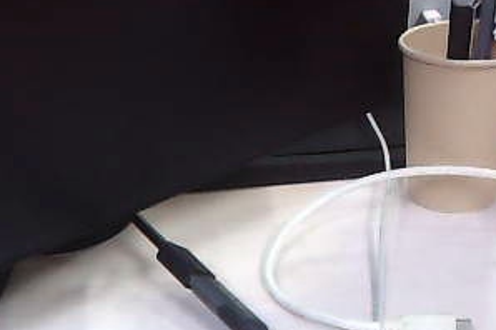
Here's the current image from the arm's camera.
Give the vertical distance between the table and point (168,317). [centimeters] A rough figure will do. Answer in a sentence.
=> Point (168,317) is 0 centimetres above the table.
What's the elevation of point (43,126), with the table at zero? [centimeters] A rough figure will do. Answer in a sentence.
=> Point (43,126) is 10 centimetres above the table.
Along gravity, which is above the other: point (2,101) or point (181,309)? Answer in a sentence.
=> The one that's higher is point (2,101).
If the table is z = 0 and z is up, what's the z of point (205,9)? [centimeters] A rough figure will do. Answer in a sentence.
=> Point (205,9) is 14 centimetres above the table.
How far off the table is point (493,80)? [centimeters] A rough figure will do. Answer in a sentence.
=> Measured up from the table, point (493,80) is at 8 centimetres.
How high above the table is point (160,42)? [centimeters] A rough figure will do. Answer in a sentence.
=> Relative to the table, the height of point (160,42) is 13 centimetres.
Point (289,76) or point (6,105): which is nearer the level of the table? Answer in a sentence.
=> The one that's lower is point (289,76).
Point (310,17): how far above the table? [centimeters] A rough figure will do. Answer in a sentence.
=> Measured up from the table, point (310,17) is at 12 centimetres.
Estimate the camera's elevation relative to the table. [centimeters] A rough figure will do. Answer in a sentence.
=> The lens's height over the table is 22 centimetres.
